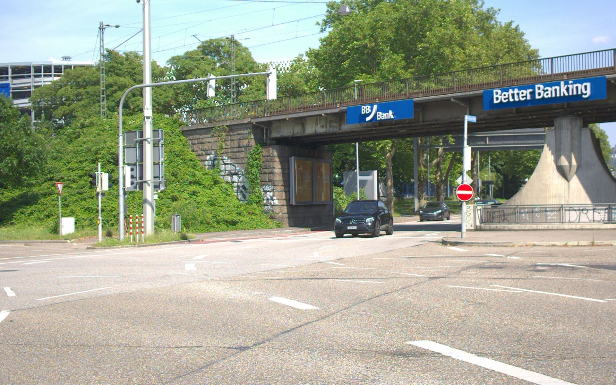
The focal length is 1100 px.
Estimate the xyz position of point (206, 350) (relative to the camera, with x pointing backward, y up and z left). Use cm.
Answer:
(-948, -139, 86)

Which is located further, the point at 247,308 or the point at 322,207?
the point at 322,207

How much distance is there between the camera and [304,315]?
1184 centimetres

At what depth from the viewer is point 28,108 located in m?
61.7

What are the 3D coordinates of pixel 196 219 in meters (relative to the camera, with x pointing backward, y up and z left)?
(-58.89, -1.63, 5.85)

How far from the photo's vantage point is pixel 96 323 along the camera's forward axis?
1158 cm

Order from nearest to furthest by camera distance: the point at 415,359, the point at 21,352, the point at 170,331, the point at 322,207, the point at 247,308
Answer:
the point at 415,359
the point at 21,352
the point at 170,331
the point at 247,308
the point at 322,207

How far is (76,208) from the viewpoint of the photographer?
200ft

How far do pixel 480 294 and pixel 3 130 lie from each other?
50.4m

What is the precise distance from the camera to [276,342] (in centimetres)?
982

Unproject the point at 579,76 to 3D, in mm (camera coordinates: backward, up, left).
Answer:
(-45339, 4592, -11268)

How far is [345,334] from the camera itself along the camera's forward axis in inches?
405

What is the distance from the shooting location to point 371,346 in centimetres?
949

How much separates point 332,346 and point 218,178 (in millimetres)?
56023

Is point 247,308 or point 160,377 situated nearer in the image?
point 160,377

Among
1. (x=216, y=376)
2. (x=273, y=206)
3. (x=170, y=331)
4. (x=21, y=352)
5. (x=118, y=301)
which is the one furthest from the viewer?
(x=273, y=206)

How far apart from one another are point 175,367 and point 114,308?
15.9ft

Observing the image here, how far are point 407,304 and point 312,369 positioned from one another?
4347 mm

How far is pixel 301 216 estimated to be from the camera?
6454 cm

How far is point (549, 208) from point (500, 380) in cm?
3638

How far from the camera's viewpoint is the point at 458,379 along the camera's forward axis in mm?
7892

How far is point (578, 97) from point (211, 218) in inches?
870

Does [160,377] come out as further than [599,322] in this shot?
No
